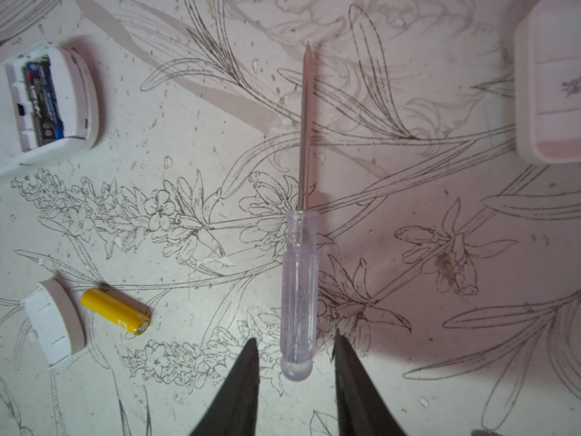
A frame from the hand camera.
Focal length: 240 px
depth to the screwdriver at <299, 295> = 12.5 cm.
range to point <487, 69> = 9.8 cm.
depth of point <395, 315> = 11.5 cm.
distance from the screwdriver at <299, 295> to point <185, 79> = 12.4 cm.
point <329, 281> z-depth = 12.2 cm.
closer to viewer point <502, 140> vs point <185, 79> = Point <502, 140>.
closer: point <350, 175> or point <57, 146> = Point <350, 175>.
